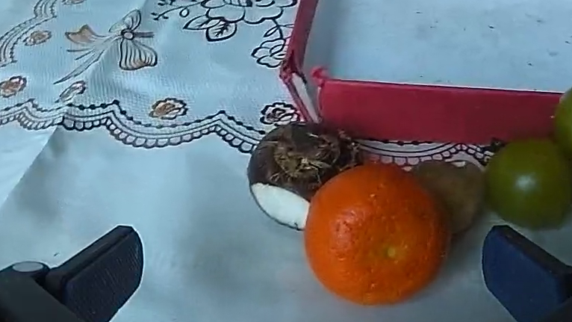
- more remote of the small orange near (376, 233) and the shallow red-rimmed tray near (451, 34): shallow red-rimmed tray
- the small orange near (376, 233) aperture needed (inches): 1.6
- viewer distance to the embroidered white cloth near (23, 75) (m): 0.279
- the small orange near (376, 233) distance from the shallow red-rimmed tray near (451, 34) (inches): 7.1
